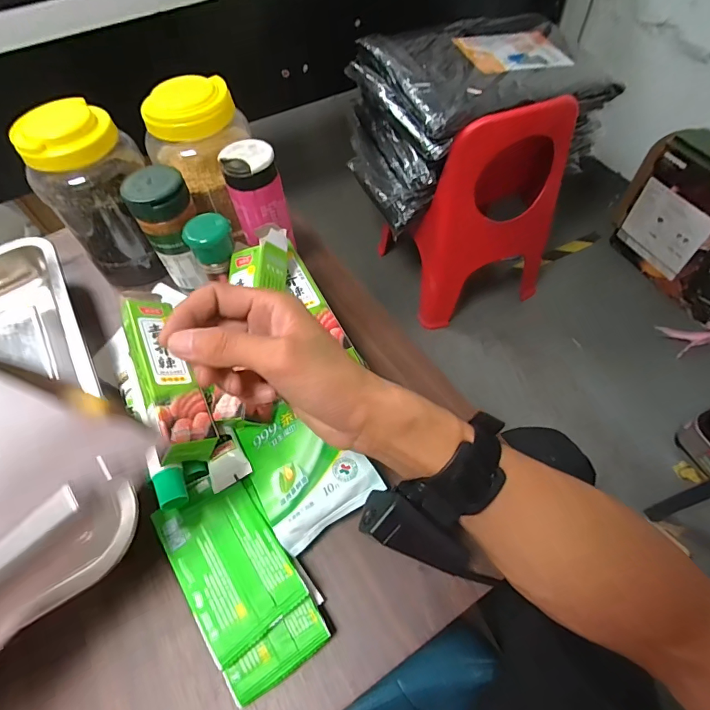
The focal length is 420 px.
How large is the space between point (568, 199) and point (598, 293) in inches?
13.46

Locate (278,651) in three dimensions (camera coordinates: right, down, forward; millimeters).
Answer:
(-50, 192, 269)

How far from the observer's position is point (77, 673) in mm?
285

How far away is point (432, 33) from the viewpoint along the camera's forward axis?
82.9 cm

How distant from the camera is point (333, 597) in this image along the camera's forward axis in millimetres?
297

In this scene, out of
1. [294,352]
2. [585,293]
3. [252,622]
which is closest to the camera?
[294,352]

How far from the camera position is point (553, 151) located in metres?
0.81

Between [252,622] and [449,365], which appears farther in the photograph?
[449,365]

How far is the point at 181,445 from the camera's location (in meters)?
0.30

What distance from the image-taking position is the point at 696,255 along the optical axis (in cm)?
103.7

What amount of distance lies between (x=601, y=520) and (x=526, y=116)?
2.381ft

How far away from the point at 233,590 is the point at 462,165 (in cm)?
79.5

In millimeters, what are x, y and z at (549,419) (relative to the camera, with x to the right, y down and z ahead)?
(462, 155, 989)

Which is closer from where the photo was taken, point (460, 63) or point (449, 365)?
point (460, 63)

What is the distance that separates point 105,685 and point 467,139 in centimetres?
87.3

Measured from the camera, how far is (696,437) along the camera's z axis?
0.89m

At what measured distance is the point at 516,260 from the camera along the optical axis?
1240mm

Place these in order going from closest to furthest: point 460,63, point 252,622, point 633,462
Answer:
point 252,622 → point 460,63 → point 633,462

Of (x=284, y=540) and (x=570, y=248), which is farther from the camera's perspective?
(x=570, y=248)

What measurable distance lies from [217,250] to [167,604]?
0.28 metres

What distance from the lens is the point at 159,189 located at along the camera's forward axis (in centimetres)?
36.0

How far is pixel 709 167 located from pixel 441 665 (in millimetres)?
1127

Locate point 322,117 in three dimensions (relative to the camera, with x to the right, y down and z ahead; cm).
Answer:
(-8.0, -59.6, 104.3)
